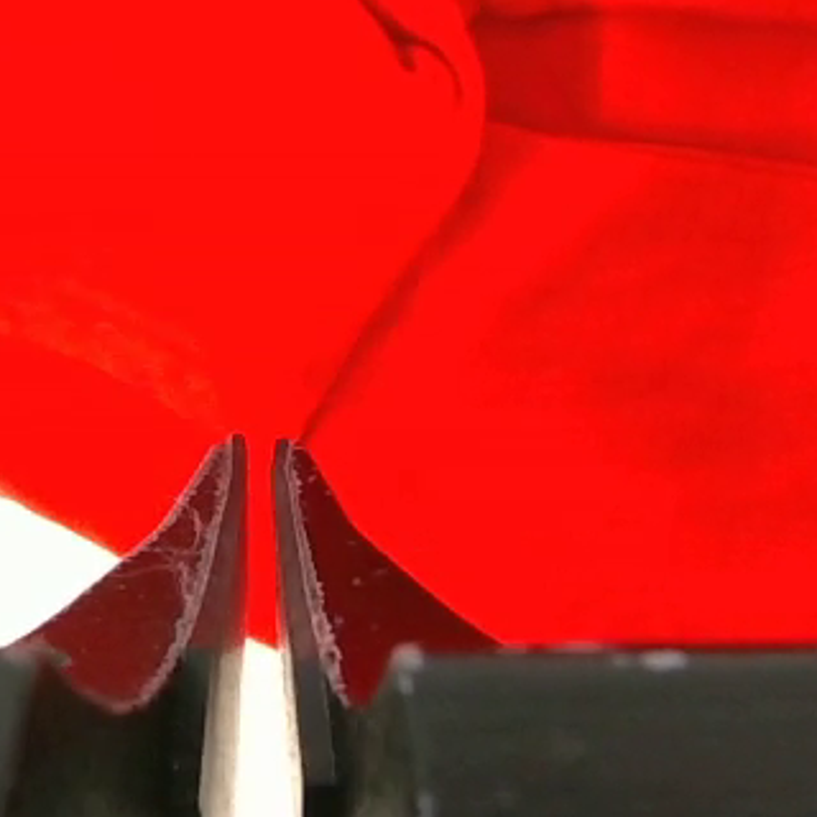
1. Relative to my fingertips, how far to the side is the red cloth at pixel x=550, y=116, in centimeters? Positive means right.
5
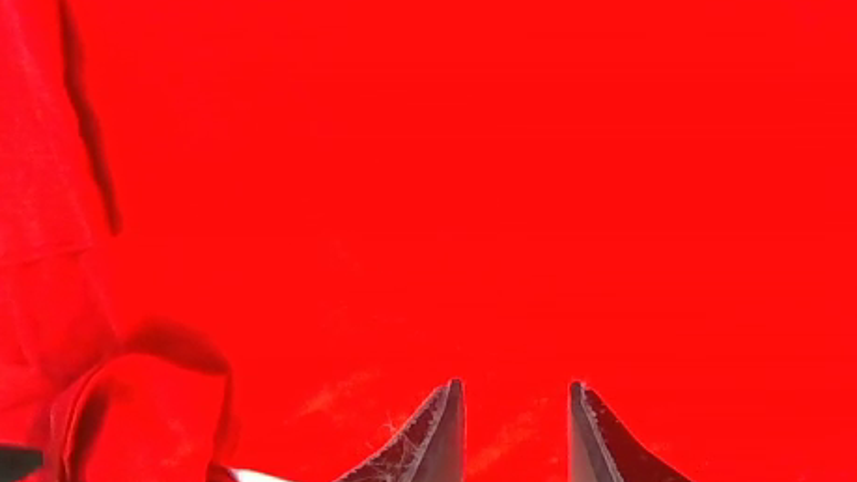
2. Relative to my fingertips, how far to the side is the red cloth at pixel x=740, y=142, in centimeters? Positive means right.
6
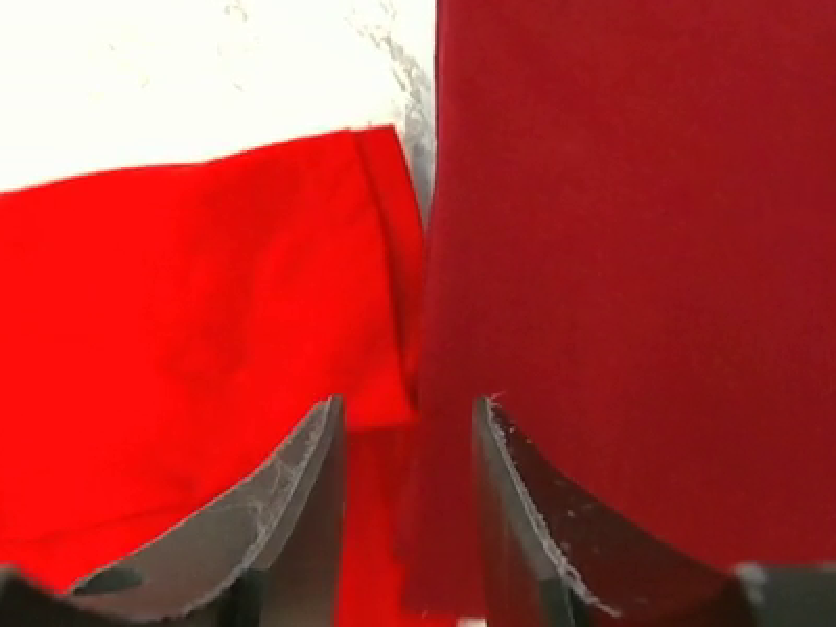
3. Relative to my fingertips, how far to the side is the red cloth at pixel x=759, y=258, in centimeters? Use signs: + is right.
10
